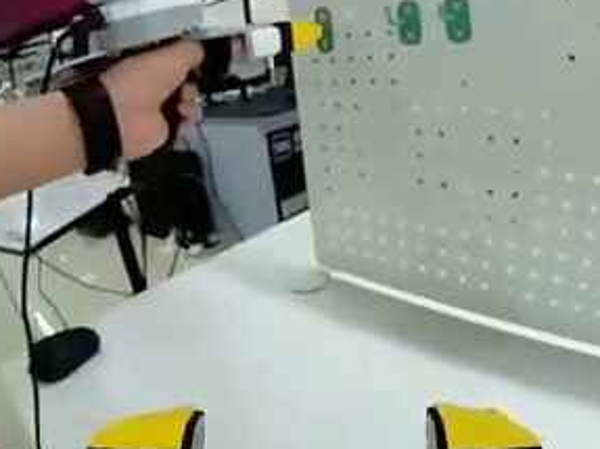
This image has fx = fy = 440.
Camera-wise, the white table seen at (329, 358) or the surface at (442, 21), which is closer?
the surface at (442, 21)
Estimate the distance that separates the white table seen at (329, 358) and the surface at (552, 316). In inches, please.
approx. 9.2 inches
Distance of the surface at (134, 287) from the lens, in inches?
approx. 37.8 inches
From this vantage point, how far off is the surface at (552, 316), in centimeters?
approx. 38.5 centimeters
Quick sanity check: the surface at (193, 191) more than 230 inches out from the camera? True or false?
false
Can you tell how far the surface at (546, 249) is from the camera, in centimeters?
approx. 37.0 centimeters
